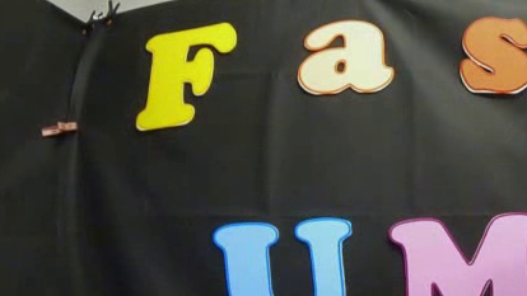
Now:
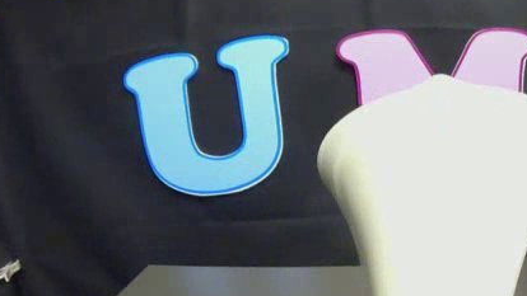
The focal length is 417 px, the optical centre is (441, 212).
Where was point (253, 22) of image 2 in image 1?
[323, 204]
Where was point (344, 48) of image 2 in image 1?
[394, 232]
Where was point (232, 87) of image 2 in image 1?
[306, 256]
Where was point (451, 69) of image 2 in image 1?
[475, 248]
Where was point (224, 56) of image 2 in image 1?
[300, 231]
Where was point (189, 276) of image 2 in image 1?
out of view
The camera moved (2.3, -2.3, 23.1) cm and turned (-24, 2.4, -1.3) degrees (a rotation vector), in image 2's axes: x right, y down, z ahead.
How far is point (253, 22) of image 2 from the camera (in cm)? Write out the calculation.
In image 1: (323, 204)
Lens distortion: too large to triangulate
Estimated depth: about 62.0 cm
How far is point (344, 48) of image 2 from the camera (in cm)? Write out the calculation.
In image 1: (394, 232)
Lens distortion: too large to triangulate
Estimated depth: about 68.4 cm
